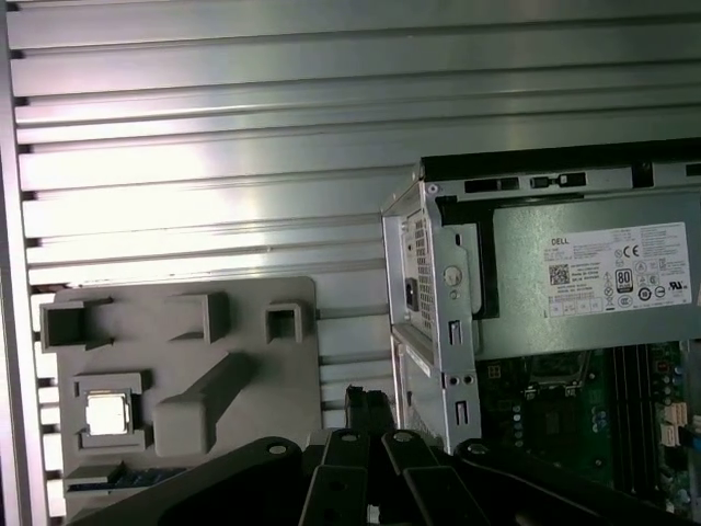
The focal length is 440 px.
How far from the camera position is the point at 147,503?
82mm

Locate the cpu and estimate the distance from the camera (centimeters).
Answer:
[106,413], 35.0 centimeters

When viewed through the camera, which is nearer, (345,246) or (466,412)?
(466,412)

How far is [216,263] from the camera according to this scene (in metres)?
0.37

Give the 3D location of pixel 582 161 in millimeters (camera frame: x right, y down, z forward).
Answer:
(114, -53, 209)

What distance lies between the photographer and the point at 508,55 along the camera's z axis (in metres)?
0.38

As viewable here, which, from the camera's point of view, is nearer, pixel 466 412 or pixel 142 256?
pixel 466 412

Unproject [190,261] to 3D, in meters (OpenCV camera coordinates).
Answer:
(-0.135, -0.009, 0.371)

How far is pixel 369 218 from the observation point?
0.37m

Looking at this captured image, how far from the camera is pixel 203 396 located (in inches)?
9.39

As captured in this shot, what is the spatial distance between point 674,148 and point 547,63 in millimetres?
205

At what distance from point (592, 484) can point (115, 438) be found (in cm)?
37.0

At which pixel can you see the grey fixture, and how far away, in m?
[248,329], 0.367 m

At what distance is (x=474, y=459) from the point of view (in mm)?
105

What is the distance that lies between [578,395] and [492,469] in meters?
0.32

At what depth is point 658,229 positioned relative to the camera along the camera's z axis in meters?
0.22

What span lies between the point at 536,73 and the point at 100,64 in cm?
37.6

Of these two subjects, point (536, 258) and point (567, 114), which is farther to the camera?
point (567, 114)

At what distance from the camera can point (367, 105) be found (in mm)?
373
